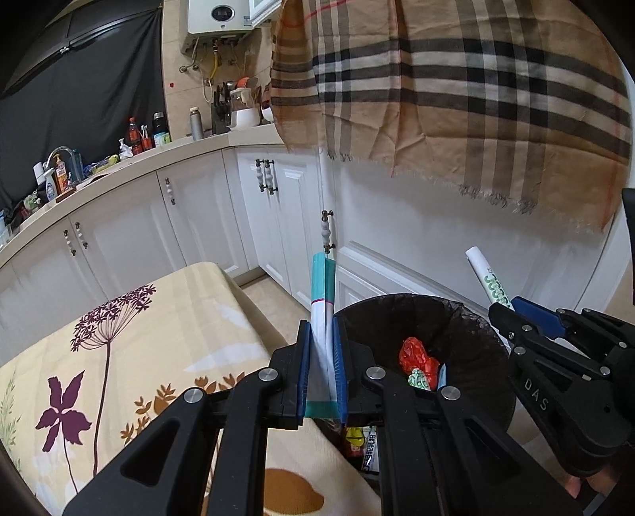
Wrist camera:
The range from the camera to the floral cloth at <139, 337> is 8.2 inches.
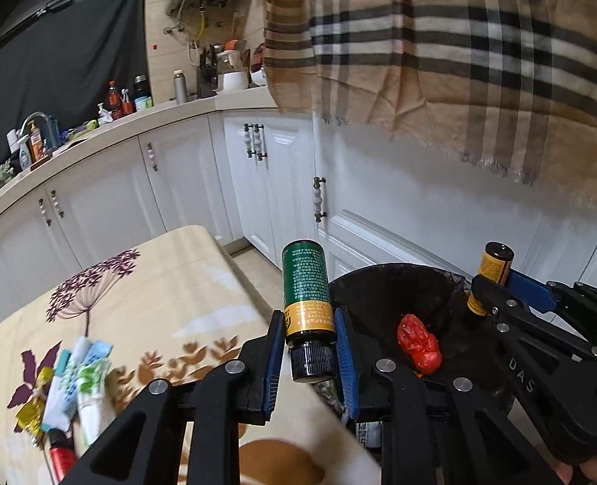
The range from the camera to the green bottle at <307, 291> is 4.6 inches.
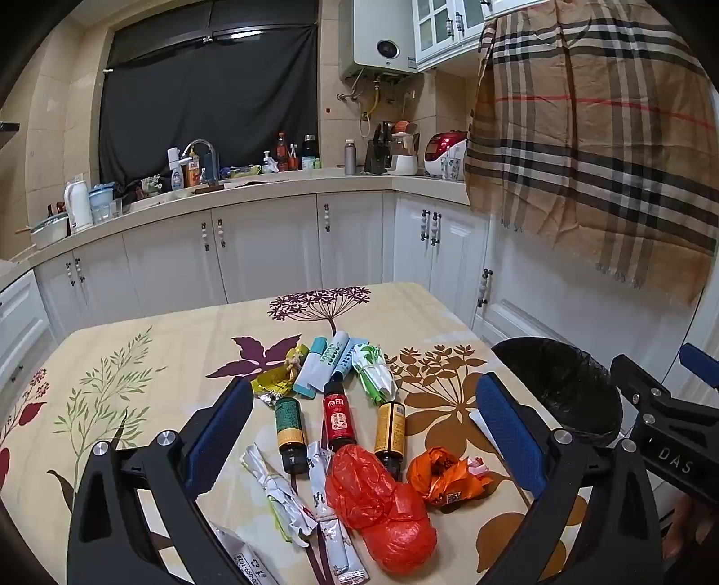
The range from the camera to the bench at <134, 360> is 11.4 inches.
